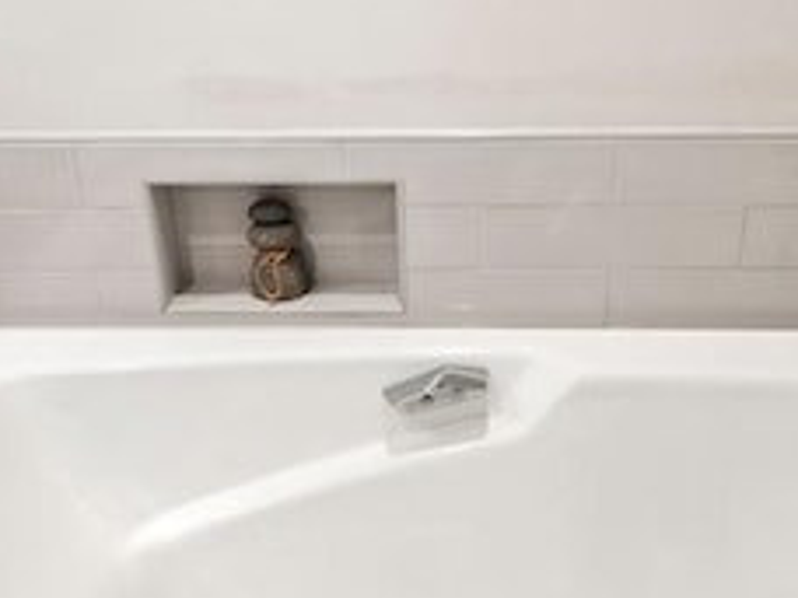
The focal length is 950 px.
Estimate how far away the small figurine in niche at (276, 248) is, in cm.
143.5
